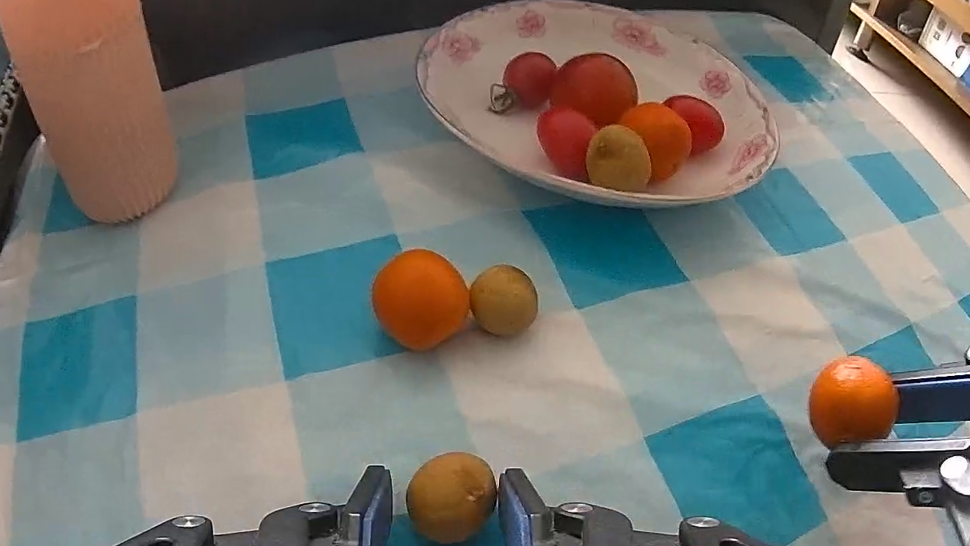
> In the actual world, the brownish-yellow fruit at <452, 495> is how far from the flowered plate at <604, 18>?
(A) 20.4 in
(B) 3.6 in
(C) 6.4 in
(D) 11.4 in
D
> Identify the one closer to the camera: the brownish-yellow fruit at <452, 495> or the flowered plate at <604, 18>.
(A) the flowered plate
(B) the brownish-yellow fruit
B
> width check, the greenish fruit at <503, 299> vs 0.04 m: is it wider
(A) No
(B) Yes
A
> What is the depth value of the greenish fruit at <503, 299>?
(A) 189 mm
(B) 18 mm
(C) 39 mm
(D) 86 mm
A
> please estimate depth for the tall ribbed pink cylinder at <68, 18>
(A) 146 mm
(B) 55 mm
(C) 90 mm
A
